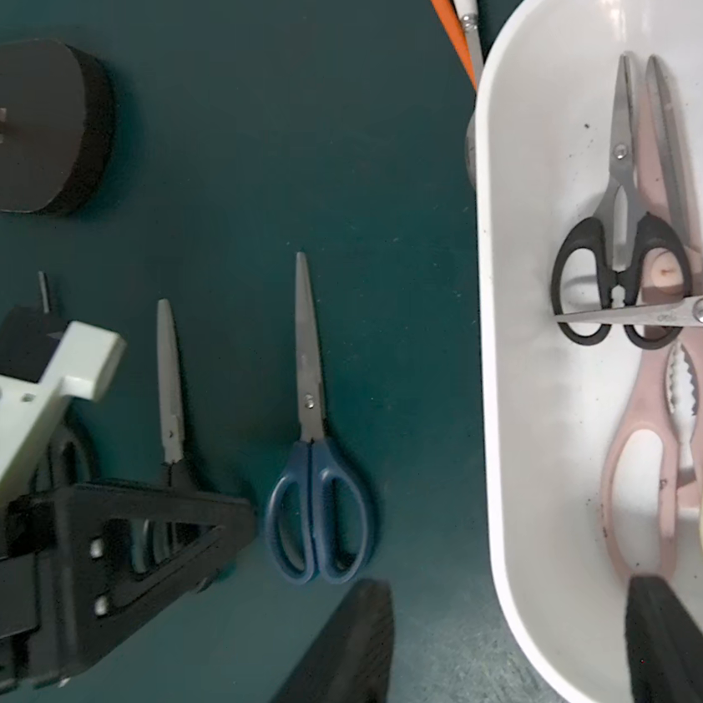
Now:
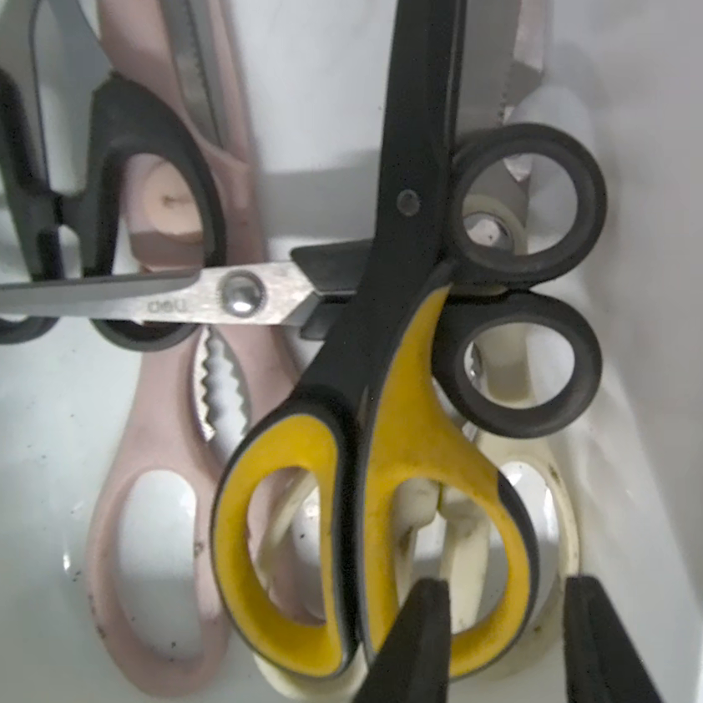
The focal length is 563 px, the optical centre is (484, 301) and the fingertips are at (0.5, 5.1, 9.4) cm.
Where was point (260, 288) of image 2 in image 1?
out of view
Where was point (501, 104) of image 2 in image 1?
out of view
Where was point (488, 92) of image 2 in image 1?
out of view
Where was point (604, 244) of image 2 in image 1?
out of view
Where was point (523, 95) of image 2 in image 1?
out of view
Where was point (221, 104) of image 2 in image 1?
[688, 226]
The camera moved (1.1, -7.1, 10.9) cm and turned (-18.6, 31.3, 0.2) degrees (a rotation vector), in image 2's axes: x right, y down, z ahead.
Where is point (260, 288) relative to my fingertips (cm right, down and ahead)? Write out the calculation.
Same point in image 1: out of view, so can't triangulate
Depth ~ 11.5 cm
Right of the camera = (x - centre x) * depth / focal length = (260 - 484) * 11.5 / 563 = -4.6 cm
Down from the camera = (y - centre y) * depth / focal length = (288 - 301) * 11.5 / 563 = -0.3 cm
Offset = (right, down, depth) - fingertips = (-4.6, -0.3, 11.5) - (0.5, 5.1, 9.4) = (-5.1, -5.4, 2.1) cm
Is that point where the fingertips would close? no
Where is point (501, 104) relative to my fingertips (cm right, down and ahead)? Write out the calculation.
Same point in image 1: out of view, so can't triangulate
Depth ~ 12.8 cm
Right of the camera ~ 0.4 cm
Down from the camera ~ -4.2 cm
Offset = (right, down, depth) - fingertips = (0.4, -4.2, 12.8) - (0.5, 5.1, 9.4) = (-0.1, -9.3, 3.4) cm
Is that point where the fingertips would close? no
